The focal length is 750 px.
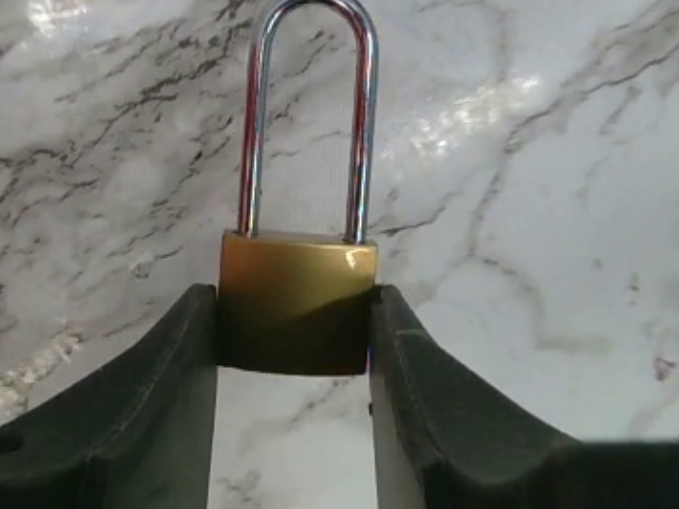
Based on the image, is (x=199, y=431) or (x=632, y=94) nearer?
(x=199, y=431)

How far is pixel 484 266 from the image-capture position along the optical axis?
20.7 cm

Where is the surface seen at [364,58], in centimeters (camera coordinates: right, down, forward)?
(0.5, -3.7, 13.8)

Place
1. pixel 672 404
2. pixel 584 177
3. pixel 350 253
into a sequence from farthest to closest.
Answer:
pixel 672 404 → pixel 584 177 → pixel 350 253

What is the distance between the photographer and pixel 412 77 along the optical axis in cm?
18.6

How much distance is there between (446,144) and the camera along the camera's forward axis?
0.193m

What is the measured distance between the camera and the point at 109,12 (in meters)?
0.168

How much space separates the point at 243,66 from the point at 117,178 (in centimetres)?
4.1

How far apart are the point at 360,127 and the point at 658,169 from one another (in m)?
0.108

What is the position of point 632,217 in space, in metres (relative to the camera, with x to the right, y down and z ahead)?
(0.082, -0.011, 0.210)

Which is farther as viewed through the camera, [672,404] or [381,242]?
[672,404]

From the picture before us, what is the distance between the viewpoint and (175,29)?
0.172m

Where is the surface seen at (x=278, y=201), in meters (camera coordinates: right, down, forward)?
(-0.016, -0.014, 0.190)

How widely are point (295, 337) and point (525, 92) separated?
11.1 centimetres

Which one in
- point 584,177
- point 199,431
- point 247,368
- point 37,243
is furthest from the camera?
point 584,177

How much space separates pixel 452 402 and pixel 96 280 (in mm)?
127

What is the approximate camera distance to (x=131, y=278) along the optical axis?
0.622 ft

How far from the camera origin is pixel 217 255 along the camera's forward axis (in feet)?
0.627

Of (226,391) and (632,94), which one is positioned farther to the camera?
(632,94)

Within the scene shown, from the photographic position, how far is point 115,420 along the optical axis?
7.7 centimetres

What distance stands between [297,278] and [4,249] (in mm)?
85

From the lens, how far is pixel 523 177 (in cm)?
20.0
